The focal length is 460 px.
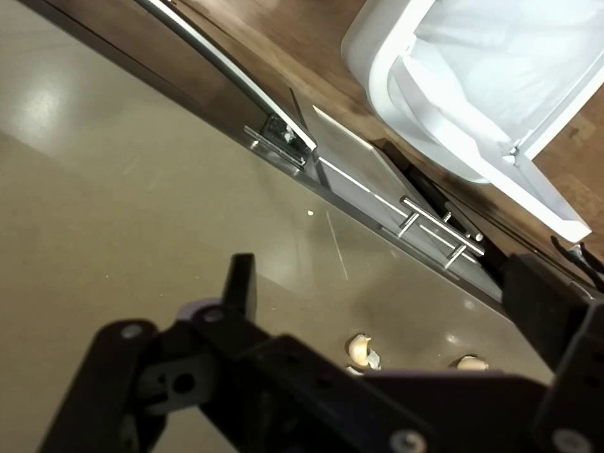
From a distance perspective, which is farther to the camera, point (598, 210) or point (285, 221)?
point (598, 210)

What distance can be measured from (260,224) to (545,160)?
131.6cm

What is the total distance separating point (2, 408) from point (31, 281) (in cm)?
15.0

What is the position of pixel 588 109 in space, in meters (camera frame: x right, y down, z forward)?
(0.839, -0.344, 1.367)

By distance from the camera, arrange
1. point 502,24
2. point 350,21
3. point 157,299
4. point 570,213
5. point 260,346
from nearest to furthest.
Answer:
point 260,346 < point 157,299 < point 570,213 < point 502,24 < point 350,21

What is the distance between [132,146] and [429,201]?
0.650 meters

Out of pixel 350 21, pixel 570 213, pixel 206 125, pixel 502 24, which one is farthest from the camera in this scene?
pixel 350 21

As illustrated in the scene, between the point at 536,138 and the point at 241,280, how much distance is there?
0.748 m

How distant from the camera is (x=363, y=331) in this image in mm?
434

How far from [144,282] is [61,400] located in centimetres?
16.0

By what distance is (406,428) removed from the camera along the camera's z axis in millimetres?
72

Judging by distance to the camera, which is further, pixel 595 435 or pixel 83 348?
pixel 83 348

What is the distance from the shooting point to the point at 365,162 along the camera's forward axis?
830 mm

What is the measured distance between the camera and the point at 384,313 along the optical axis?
0.427 meters

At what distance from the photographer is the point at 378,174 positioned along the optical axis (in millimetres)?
806

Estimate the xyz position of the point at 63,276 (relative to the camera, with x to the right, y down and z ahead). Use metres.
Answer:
(-0.203, 0.043, 0.391)

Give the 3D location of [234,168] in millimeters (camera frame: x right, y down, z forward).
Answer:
(-53, -46, 363)

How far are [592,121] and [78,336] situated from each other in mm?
1497

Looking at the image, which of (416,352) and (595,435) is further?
(416,352)

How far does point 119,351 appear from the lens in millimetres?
99

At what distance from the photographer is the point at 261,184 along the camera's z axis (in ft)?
1.215

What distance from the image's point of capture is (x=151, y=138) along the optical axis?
35.0cm

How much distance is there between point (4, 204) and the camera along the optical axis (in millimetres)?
364
